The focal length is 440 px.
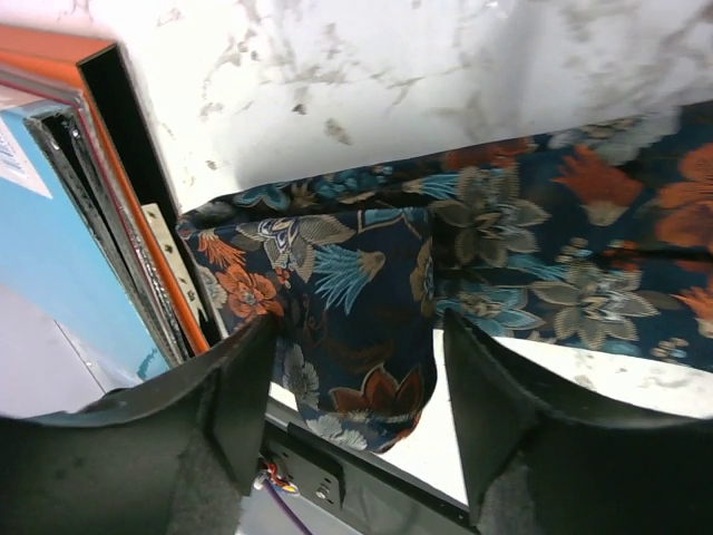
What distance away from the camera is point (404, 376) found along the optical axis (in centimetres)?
13.2

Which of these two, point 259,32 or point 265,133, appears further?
point 265,133

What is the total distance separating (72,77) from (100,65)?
0.012 m

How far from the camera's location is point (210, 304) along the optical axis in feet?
0.916

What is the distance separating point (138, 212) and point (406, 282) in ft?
0.509

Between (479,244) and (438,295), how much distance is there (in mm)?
34

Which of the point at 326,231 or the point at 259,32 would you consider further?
the point at 259,32

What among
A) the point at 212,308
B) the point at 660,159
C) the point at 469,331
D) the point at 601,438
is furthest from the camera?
the point at 212,308

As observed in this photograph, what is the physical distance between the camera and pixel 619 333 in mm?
130

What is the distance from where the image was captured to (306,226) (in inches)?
4.73

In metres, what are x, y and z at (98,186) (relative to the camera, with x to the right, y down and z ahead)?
(-0.119, -0.037, 0.195)

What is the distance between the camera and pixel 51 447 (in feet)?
0.149

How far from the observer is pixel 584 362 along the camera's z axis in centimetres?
15.3

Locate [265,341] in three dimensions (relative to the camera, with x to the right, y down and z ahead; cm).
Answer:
(-3.0, 2.2, 13.5)

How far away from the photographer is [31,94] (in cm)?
17.7

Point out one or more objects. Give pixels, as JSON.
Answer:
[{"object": "flat tie", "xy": [501, 245]}]

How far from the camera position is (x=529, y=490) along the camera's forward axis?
75 mm

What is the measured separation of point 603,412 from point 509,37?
88mm
